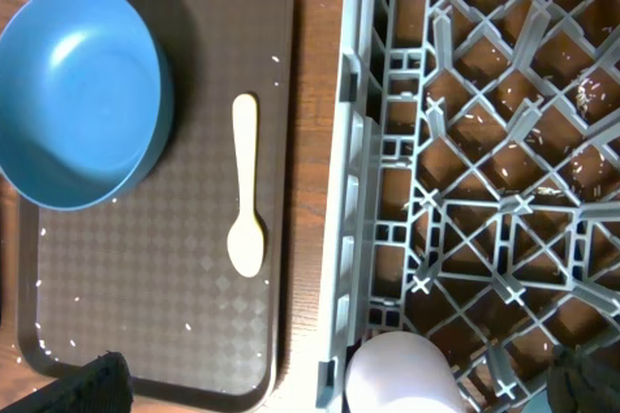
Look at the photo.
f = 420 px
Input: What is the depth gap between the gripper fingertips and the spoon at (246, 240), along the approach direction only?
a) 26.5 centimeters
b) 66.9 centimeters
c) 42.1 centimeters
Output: a)
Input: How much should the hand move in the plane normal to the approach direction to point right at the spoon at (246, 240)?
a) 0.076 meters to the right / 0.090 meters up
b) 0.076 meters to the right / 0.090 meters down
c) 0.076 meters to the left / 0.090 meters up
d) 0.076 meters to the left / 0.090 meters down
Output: d)
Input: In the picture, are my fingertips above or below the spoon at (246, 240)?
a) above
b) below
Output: b)
